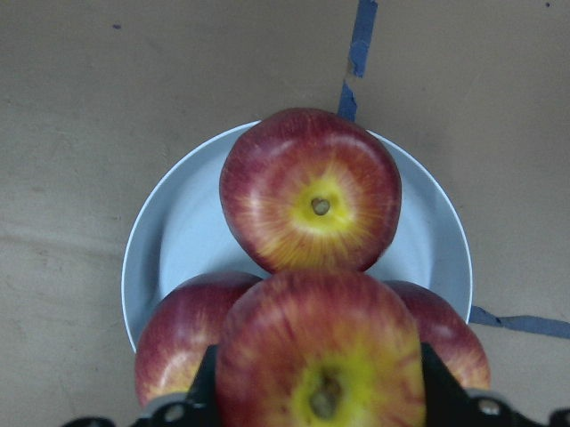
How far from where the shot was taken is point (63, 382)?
0.241 m

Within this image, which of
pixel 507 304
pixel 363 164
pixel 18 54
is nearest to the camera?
pixel 363 164

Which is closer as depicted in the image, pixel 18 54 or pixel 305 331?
pixel 305 331

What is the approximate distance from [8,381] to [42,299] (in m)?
0.055

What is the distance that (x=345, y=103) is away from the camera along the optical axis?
0.727 feet

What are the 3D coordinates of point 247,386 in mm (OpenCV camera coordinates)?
(-11, 46, 112)

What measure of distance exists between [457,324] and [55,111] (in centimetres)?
22.5

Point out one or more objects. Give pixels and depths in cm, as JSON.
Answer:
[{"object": "apple", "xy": [321, 365], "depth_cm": 11.1}]

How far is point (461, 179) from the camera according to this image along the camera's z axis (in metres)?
0.229

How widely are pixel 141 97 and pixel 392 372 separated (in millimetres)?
183

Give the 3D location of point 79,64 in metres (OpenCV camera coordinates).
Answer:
(-0.108, -0.079, 0.216)

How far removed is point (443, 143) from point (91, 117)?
0.190 metres

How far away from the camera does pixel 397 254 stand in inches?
9.14

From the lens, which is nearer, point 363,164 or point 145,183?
point 363,164

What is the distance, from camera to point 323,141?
0.156 meters

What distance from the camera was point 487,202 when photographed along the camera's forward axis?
0.231 meters

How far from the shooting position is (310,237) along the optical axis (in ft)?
0.524

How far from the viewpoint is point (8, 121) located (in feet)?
0.719
